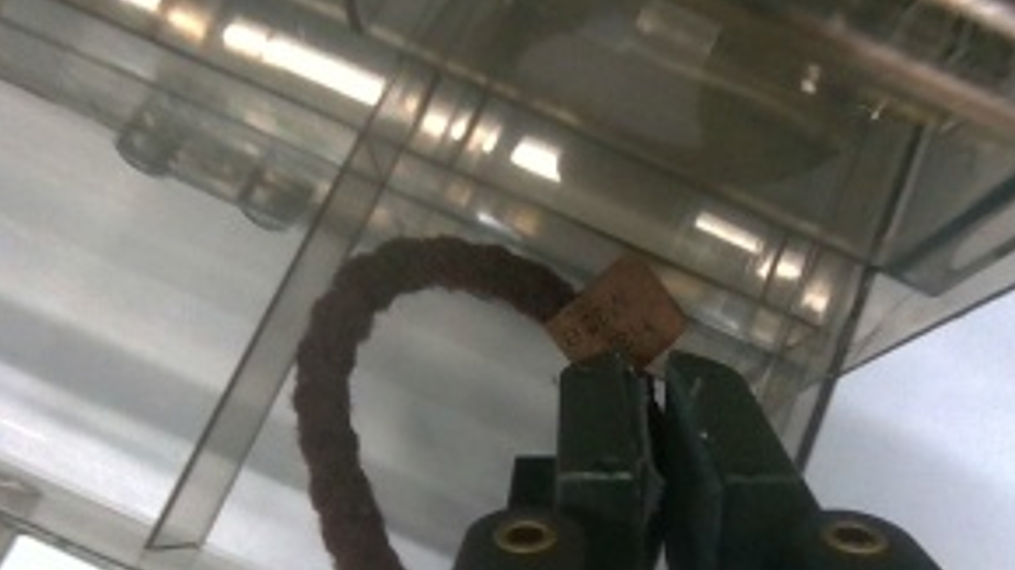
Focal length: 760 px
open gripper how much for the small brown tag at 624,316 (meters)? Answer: Best guess: 0.014 meters.
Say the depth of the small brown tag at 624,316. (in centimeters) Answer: 9.6 centimeters.
